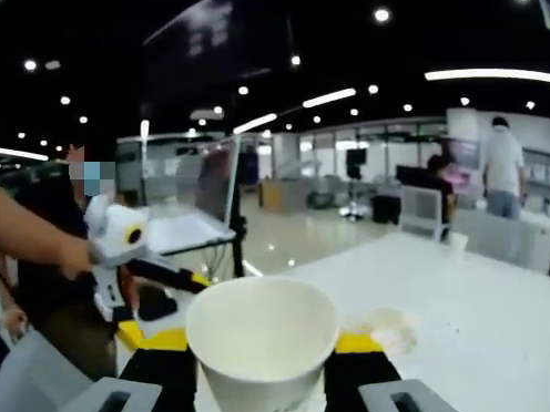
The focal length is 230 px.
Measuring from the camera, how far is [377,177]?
530.4 cm

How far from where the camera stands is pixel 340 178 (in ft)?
17.90

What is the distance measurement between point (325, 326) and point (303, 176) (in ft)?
18.94

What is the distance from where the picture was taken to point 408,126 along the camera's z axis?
15.428 ft

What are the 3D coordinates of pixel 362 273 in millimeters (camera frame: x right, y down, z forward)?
(270, 200, 665)

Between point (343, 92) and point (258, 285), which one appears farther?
point (343, 92)

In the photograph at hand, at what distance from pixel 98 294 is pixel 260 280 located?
0.815 ft

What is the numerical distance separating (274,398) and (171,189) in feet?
19.62

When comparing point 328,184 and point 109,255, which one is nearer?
point 109,255

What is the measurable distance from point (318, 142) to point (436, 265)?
5291 mm

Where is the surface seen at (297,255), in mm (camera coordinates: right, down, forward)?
(302, 642, 3016)

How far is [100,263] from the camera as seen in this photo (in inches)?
9.59

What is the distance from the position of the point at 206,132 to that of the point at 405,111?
16.126ft

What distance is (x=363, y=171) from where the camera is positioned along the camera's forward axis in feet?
15.13

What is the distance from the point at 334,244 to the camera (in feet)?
11.04

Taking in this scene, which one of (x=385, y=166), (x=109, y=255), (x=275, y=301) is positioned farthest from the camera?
(x=385, y=166)

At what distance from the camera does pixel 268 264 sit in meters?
2.76

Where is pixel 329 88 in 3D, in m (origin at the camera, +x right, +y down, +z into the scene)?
(1.146, -2.423, 4.280)

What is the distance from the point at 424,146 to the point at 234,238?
5.53m

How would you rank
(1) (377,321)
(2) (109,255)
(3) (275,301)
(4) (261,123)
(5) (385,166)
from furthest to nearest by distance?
(4) (261,123) → (5) (385,166) → (1) (377,321) → (2) (109,255) → (3) (275,301)

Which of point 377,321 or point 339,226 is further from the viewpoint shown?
point 339,226

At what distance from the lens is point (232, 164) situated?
0.56m

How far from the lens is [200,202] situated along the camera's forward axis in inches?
30.71
